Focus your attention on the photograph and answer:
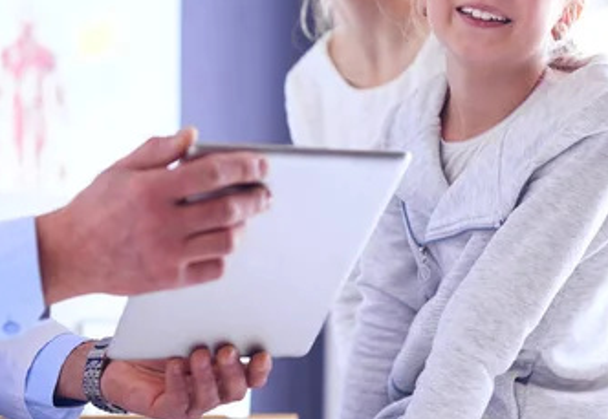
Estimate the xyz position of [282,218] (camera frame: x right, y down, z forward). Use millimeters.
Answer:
(-15, 7, 1087)

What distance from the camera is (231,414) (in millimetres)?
2712

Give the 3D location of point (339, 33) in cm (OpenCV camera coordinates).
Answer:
(6, -28, 236)

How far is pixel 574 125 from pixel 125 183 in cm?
59

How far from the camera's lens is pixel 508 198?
1.47 metres

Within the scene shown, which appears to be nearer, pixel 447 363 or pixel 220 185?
pixel 220 185

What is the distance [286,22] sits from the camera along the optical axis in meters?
4.28

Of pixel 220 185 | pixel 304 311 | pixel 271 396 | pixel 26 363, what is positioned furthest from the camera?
pixel 271 396

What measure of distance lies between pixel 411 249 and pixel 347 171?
1.98 ft

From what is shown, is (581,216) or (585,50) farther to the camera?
(585,50)

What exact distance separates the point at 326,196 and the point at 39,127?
2.91m

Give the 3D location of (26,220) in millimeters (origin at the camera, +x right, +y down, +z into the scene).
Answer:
(-194, 8, 1047)

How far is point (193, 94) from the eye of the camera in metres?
4.14

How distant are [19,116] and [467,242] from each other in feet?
8.30

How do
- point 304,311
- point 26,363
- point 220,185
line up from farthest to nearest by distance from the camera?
point 26,363
point 304,311
point 220,185

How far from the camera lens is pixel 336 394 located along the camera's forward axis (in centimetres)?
412

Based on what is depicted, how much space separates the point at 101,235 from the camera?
1012 mm

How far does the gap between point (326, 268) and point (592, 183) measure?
368mm

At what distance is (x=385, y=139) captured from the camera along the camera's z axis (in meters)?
1.79

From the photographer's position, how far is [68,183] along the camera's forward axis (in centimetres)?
391

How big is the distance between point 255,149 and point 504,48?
25.2 inches

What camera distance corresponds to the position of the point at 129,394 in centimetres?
151

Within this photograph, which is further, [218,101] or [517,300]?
[218,101]
